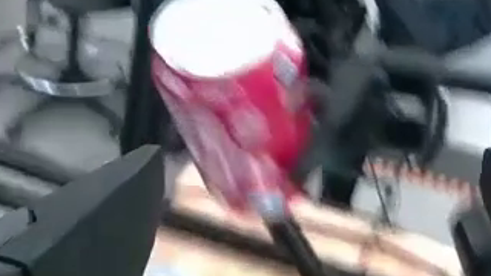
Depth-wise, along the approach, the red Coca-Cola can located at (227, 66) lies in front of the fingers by 7.9 cm.
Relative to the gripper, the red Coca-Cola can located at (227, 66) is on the left.
